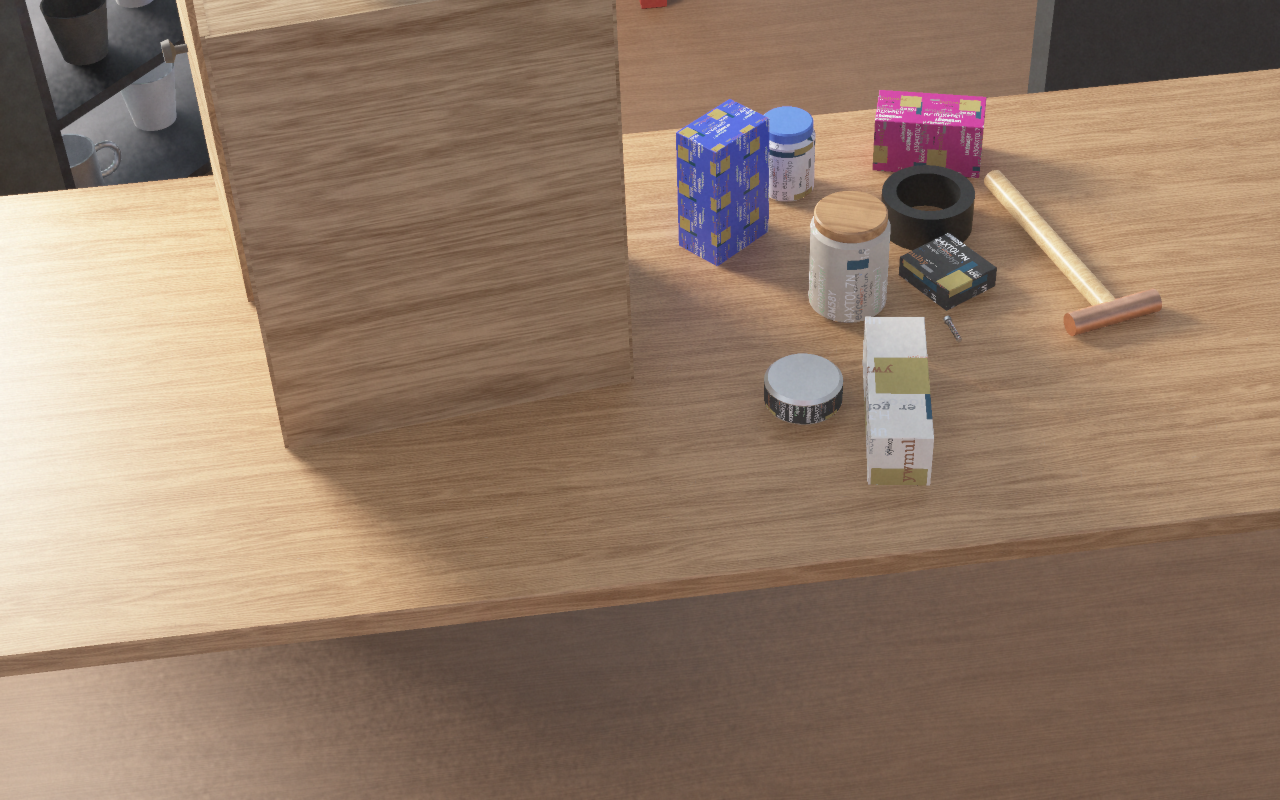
What distance is the can at 803,389 from the camera at (feet)? Tell me briefly.

It's 7.1 ft away.

What distance is the jar at 791,153 from the camera at (feet)? Tell me briefly.

It's 7.9 ft away.

What distance is the spot at 1211,434 from the camera at (feet)? Tell me briefly.

It's 7.0 ft away.

What distance is the box at 723,181 from the camera at (feet)? Tell me briefly.

It's 7.6 ft away.

What distance is the hammer at 1072,267 from the camera at (feet)? Tell me briefly.

It's 7.6 ft away.

